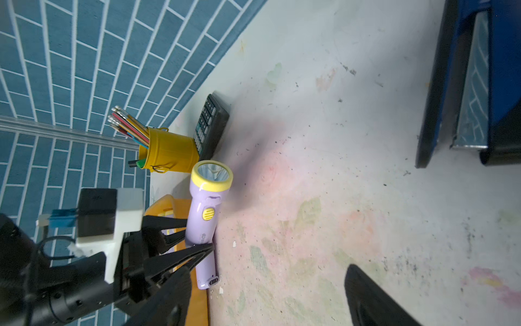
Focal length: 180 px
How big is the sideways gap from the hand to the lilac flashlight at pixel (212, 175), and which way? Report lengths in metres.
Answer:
0.054 metres left
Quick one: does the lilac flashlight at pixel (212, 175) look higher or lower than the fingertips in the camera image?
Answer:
higher
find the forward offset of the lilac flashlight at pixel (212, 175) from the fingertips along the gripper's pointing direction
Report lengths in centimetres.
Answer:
about 10.6 centimetres
